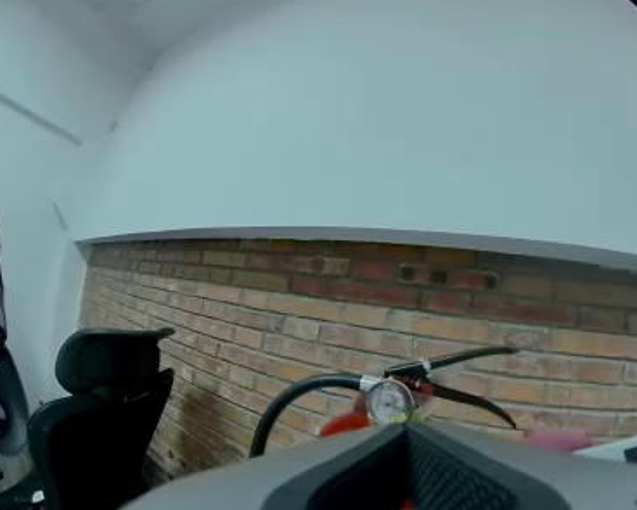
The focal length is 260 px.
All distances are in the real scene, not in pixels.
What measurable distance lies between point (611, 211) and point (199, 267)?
46.86 inches

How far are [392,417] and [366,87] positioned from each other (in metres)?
0.732

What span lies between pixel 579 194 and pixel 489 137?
21.1cm

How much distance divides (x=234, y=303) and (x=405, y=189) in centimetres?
62.6

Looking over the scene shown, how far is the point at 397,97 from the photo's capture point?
57.4cm

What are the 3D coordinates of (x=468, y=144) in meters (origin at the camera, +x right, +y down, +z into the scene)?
(0.282, -0.234, 0.454)

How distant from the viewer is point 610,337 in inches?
12.08

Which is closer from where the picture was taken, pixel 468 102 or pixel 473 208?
pixel 473 208

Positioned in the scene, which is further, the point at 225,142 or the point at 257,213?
the point at 225,142

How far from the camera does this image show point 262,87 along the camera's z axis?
881 millimetres

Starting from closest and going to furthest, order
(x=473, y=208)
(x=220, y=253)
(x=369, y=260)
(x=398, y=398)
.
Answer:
(x=398, y=398) → (x=473, y=208) → (x=369, y=260) → (x=220, y=253)

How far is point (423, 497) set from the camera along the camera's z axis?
0.071 meters

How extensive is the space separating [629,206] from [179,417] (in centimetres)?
142.2

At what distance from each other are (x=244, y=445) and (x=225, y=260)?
0.590 meters

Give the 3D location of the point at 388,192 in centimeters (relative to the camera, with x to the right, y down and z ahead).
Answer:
(13.4, -12.8, 51.2)

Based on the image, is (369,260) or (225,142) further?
(225,142)

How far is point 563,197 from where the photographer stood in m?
0.334

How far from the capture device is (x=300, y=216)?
1.996 ft

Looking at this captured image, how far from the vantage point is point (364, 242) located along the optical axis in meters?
0.675

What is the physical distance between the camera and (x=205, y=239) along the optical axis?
1.024 meters

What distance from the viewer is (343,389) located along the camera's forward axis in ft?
1.919

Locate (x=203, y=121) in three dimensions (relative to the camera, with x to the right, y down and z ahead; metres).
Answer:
(-0.466, -0.517, 1.017)

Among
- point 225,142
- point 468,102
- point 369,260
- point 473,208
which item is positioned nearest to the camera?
point 473,208
